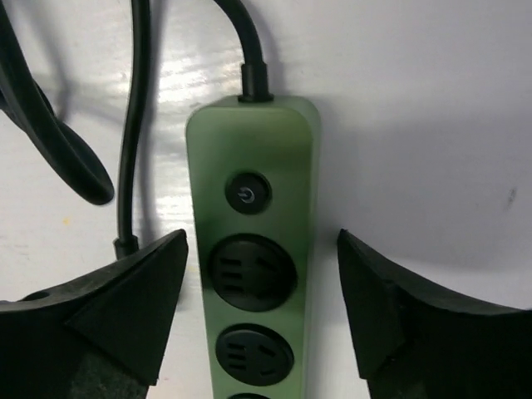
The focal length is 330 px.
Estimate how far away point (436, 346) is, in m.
0.062
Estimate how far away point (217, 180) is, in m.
0.116
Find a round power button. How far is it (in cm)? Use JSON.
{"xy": [248, 194], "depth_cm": 11.5}
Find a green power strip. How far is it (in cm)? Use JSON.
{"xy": [253, 150], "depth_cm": 10.9}
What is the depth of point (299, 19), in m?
0.118
